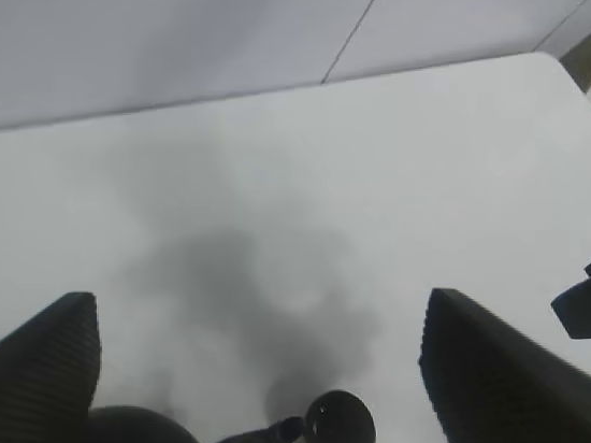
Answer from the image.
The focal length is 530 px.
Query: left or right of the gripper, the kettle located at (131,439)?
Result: left
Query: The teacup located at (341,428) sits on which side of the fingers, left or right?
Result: right
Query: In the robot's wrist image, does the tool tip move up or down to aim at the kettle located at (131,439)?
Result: down
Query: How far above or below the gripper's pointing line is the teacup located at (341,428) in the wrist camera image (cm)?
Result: down 23.6
